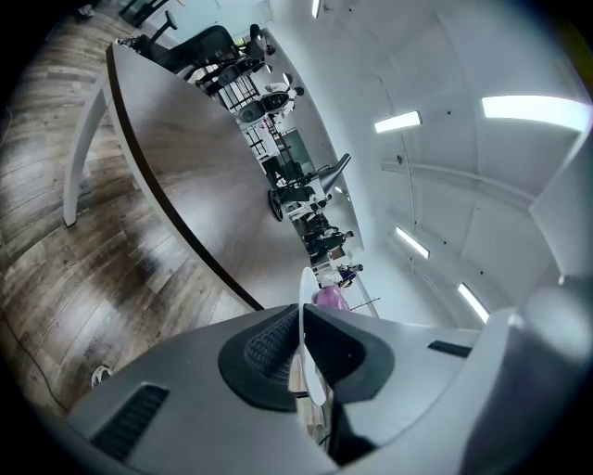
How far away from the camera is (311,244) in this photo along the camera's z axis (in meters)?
4.612

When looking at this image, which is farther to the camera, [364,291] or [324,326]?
[364,291]

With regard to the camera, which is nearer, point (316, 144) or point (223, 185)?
point (223, 185)

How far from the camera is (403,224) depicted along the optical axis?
3.775 metres

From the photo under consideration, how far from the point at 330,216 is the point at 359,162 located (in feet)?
7.593

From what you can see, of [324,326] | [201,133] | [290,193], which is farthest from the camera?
[290,193]

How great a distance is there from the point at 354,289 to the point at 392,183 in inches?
139.24

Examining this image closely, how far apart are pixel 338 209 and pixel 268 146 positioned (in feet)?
11.445

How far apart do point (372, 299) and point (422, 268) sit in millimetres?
1709

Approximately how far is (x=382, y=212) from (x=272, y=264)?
4.997m

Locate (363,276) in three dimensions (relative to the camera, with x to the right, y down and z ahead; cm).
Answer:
(225.1, 133.2, 447.7)

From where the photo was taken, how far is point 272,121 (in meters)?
2.431

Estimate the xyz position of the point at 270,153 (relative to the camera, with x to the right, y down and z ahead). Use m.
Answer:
(-0.614, -1.837, 2.774)

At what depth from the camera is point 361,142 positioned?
3.260 meters

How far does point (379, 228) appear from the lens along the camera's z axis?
468.9cm

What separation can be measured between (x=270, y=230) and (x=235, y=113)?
2571mm

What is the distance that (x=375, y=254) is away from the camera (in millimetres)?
4821

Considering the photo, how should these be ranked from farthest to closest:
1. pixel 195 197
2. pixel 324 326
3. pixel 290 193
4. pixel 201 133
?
pixel 290 193
pixel 201 133
pixel 195 197
pixel 324 326

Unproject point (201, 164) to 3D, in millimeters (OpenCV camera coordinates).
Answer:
(-230, -173, 273)

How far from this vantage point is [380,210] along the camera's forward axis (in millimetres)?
4319

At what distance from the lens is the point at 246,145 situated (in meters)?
0.713

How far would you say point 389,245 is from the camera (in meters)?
4.777
